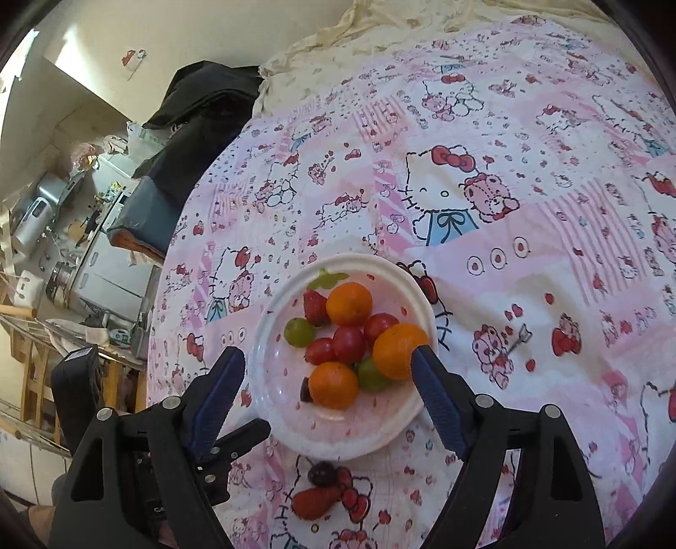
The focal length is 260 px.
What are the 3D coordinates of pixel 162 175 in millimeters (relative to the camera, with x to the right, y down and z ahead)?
(-433, -277, 540)

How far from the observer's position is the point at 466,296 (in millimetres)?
186

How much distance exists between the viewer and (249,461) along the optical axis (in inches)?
9.23

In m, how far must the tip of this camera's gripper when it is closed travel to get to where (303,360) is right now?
0.149

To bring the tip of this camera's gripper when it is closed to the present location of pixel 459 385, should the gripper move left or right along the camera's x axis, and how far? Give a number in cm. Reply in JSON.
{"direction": "right", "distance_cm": 4.6}

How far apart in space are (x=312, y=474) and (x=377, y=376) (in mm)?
112

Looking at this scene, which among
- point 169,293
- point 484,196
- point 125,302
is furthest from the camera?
point 125,302

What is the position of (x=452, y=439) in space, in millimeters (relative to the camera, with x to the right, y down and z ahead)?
(41, 52, 66)

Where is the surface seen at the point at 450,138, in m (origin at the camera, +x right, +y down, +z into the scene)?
(0.147, -0.170, 0.253)

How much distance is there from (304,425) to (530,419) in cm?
21.0

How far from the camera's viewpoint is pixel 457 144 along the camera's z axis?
244 millimetres

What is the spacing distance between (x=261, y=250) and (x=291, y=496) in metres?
0.319

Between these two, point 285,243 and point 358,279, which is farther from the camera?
point 285,243

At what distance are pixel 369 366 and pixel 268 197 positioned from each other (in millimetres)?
336

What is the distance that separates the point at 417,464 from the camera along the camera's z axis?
0.159 meters

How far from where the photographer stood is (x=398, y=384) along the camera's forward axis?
20.1 centimetres

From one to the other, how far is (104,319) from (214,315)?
231.5cm

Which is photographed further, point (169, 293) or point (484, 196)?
point (169, 293)

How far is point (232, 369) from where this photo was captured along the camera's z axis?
9.7cm

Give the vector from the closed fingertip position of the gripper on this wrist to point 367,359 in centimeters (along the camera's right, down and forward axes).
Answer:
(3.2, 2.8, 7.6)

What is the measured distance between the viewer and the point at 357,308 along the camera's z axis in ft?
0.744

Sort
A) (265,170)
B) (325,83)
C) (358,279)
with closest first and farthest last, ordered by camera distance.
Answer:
(358,279) < (265,170) < (325,83)

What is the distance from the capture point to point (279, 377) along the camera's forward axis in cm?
26.9

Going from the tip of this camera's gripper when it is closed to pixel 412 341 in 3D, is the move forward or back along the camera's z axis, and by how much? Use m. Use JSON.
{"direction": "forward", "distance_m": 0.043}

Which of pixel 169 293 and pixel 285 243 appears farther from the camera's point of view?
pixel 169 293

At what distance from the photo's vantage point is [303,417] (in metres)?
0.232

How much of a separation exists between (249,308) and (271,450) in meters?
0.173
